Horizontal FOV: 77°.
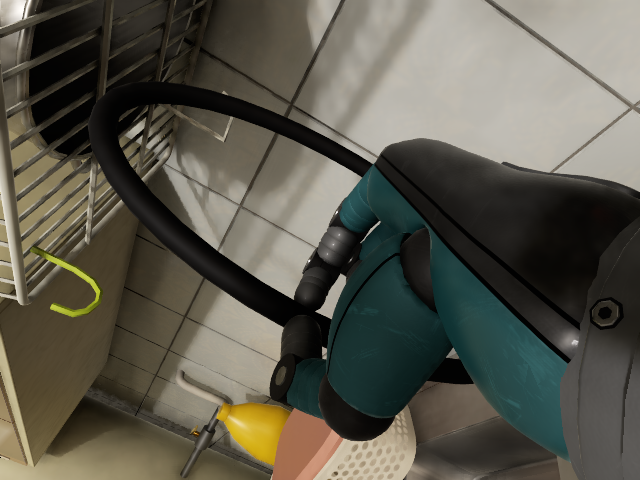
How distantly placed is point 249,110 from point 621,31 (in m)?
0.35

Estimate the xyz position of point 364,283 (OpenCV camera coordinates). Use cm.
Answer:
(1.0, 1.0, 9.4)

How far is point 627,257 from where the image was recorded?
0.05 meters

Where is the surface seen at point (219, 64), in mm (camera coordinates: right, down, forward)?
(-119, -207, 473)

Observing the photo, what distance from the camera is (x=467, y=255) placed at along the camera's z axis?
0.07 meters

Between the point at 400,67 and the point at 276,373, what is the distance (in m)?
0.38

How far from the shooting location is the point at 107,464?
3.652 ft

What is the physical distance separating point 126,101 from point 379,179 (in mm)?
150

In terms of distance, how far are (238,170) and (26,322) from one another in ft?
1.05

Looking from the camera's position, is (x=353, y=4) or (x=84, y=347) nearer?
(x=353, y=4)

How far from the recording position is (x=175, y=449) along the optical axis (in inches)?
49.74

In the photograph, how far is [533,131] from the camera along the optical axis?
1.440 feet

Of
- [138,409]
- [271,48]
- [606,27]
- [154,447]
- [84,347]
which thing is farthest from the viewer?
[138,409]

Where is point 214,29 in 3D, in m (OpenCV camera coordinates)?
(-0.118, -0.235, 0.447)

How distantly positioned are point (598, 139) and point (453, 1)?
21.4 centimetres

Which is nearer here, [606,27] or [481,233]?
[481,233]

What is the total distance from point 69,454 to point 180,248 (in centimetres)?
125.5

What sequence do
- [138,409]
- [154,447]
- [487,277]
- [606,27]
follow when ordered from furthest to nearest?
[138,409] > [154,447] > [606,27] > [487,277]

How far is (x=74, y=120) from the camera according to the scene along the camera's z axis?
0.38 m

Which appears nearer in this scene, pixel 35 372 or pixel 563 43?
pixel 563 43

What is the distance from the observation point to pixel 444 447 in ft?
2.45

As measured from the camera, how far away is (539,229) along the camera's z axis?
0.211ft

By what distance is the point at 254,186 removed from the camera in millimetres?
589
